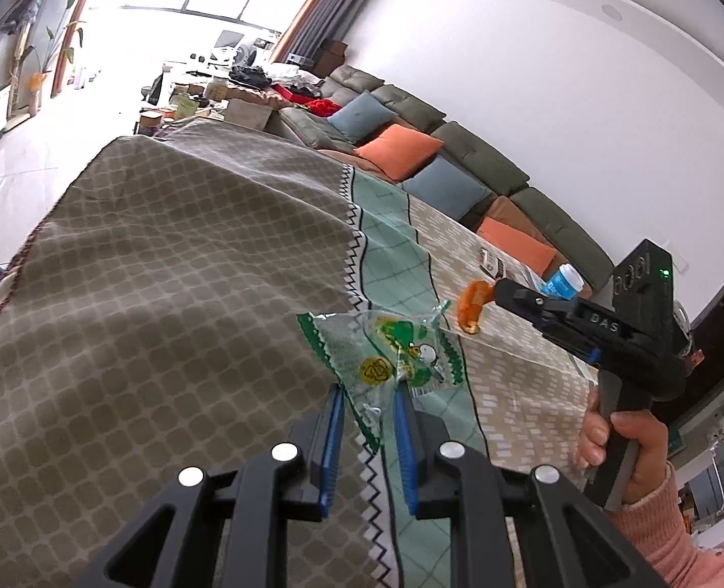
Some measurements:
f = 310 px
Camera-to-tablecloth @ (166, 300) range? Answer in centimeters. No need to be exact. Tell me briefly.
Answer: Looks like 13 cm.
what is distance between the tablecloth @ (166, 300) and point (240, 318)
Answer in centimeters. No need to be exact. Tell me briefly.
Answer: My estimate is 4 cm.
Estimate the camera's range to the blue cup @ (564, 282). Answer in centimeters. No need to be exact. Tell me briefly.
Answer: I'd estimate 47 cm.
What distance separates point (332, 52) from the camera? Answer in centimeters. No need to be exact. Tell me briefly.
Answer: Looks like 256 cm.
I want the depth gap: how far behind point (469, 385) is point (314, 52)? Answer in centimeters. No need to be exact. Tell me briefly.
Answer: Point (314, 52) is 241 cm farther back.
